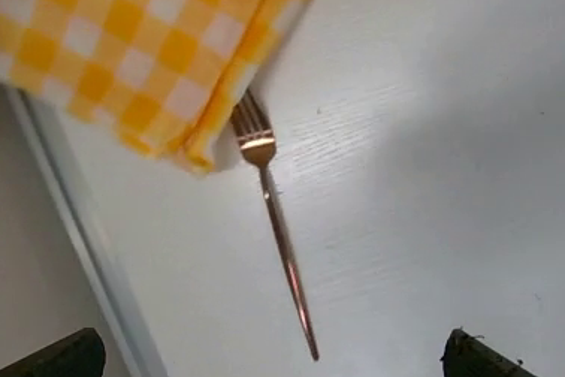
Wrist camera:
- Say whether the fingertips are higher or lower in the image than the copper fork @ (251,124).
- lower
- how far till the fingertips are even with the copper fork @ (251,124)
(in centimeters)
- about 27 centimeters
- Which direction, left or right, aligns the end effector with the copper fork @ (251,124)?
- left
